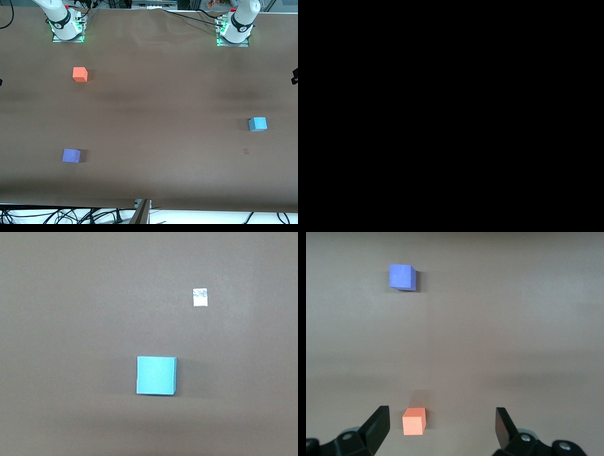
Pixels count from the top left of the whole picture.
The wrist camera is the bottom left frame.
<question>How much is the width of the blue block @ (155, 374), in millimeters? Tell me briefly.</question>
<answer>64 mm or so.</answer>
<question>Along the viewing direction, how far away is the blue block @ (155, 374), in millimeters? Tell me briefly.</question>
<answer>I'd say 543 mm.</answer>
